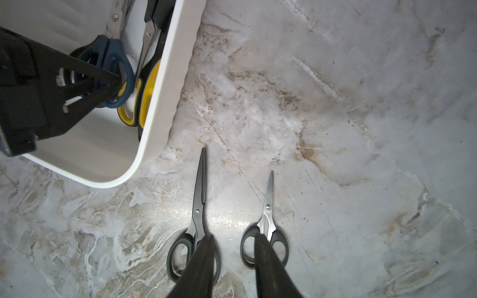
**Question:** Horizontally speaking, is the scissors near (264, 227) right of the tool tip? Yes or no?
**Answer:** yes

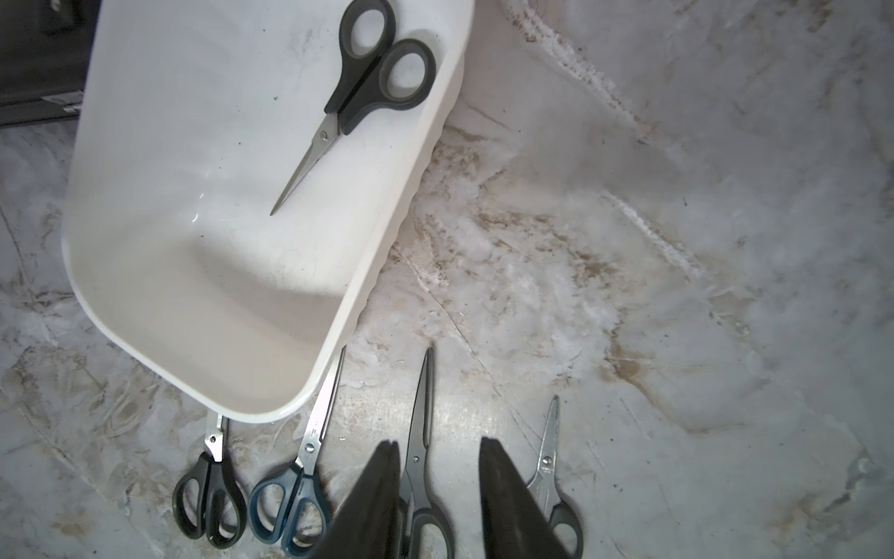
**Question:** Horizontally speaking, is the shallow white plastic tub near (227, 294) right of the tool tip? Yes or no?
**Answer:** no

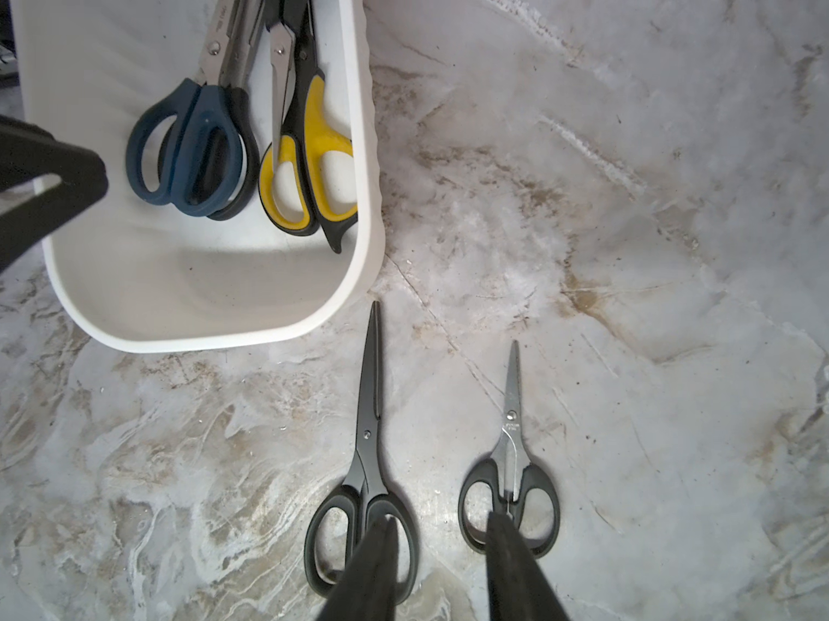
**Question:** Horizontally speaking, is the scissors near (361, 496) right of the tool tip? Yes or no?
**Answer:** no

